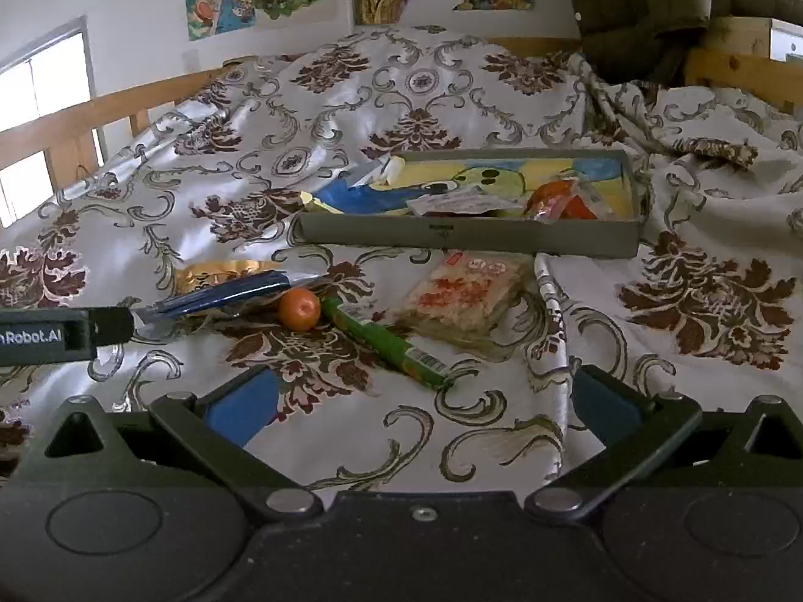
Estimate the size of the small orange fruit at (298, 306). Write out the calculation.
True span ~ 3.5 cm
Edges: (298, 288), (298, 331)
Span in pixels = 331 - 288 = 43 px
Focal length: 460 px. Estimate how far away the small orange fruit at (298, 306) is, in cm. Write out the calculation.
Distance from the camera = focal length * true span / span in pixels = 460 * 3.5 / 43 = 37.4 cm
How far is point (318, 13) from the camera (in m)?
1.201
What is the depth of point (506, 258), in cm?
39.5
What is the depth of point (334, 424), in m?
0.258
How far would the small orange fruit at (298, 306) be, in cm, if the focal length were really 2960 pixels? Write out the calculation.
Distance from the camera = focal length * true span / span in pixels = 2960 * 3.5 / 43 = 240.9 cm
